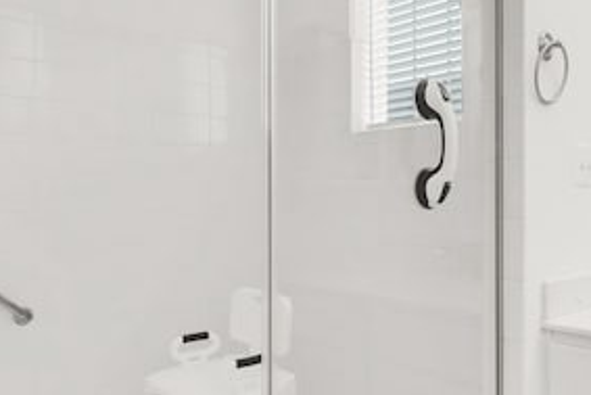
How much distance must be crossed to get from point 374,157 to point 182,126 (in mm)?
1892

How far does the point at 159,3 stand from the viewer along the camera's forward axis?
9.88ft

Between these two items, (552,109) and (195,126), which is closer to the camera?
(552,109)

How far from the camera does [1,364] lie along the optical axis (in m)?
2.65

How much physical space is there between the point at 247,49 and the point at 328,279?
7.17 feet

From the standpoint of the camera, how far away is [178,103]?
3067 millimetres

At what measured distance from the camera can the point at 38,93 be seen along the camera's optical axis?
273 cm

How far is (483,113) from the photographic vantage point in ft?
5.09

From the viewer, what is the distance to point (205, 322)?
3.14m

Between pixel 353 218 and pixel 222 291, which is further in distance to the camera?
pixel 222 291

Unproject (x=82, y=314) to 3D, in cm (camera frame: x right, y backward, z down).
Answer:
(-88, -283, 50)

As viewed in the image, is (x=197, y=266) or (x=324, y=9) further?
(x=197, y=266)

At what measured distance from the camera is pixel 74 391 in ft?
9.18

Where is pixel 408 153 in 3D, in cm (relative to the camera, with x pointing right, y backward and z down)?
(27, -141, -10)

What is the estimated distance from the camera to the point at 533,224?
1518 mm

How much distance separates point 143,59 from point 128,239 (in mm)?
819

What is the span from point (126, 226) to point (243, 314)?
4.03 ft

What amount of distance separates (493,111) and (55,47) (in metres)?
1.96

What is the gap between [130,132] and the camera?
2943mm

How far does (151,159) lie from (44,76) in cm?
55

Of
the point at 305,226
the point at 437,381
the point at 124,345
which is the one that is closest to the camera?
the point at 305,226

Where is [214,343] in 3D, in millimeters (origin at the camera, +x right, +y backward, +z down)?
(-331, -2786, 632)

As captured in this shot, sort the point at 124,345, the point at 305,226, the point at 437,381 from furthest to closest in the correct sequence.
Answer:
the point at 124,345 > the point at 437,381 > the point at 305,226
